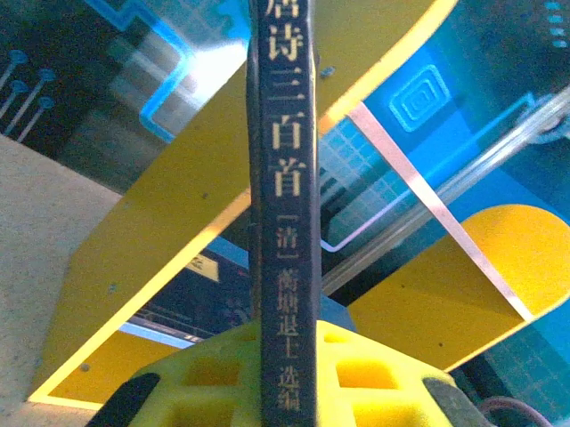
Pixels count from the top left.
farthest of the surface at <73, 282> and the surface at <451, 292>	The surface at <451, 292>
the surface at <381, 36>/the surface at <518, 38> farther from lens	The surface at <518, 38>
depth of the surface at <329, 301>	68.4 cm
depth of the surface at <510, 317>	52.8 cm
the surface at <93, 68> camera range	51.1 cm
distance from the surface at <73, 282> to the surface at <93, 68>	31.8 cm
